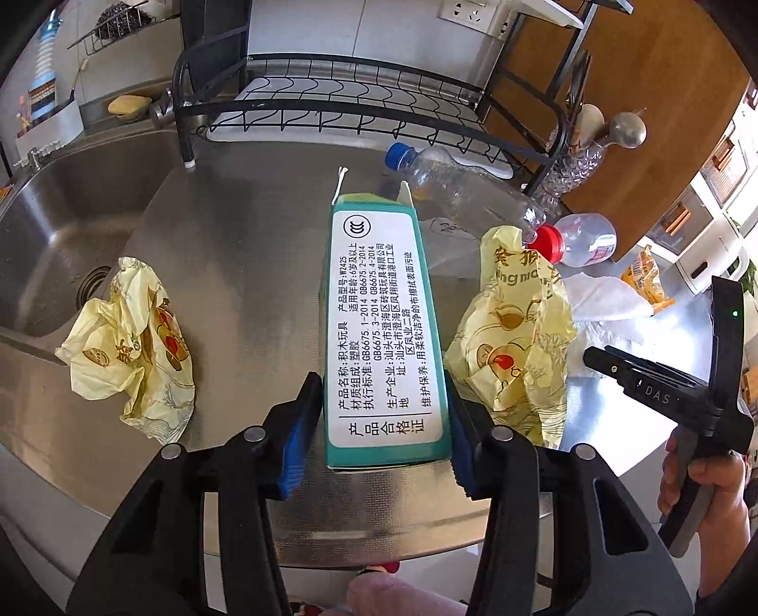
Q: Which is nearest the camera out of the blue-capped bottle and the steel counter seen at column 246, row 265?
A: The steel counter is in front.
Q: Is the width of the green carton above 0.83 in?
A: Yes
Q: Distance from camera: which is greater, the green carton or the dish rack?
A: The dish rack lies farther out.
